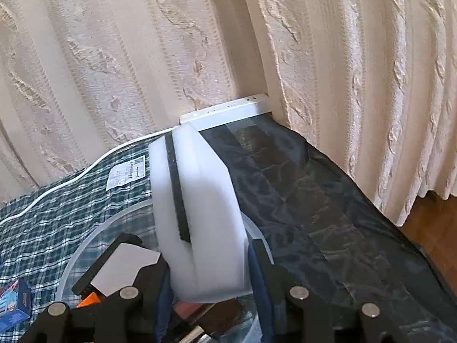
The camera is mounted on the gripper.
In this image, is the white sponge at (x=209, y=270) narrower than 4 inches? Yep.
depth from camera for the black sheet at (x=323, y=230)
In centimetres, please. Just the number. 24
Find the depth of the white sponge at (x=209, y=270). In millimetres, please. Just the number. 97
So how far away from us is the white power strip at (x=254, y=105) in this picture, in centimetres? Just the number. 47
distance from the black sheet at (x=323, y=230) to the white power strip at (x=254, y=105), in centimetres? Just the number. 31
